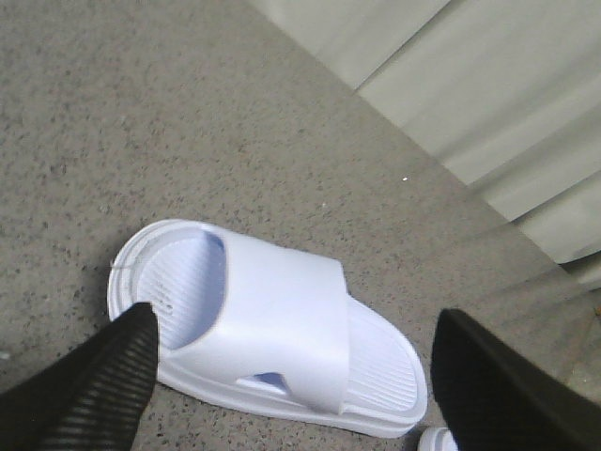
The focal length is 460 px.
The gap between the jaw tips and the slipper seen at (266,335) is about 12.3 cm.
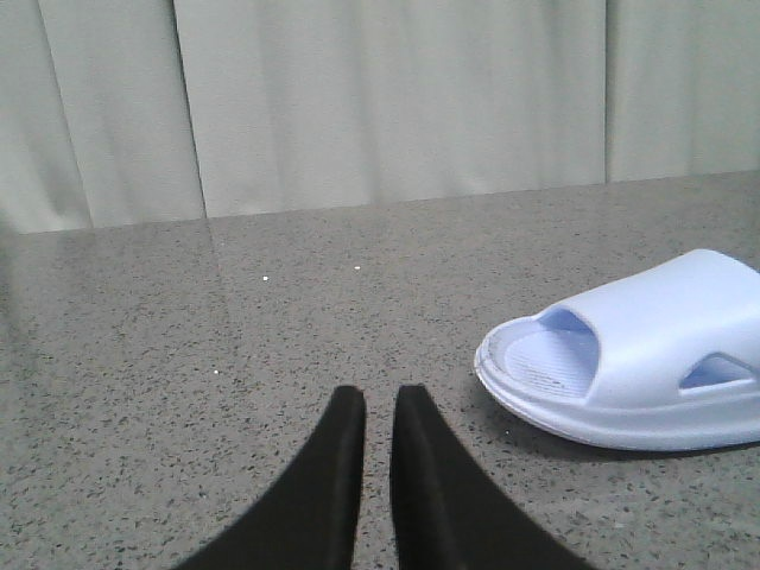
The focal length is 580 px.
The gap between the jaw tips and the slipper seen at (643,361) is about 15.9 cm.
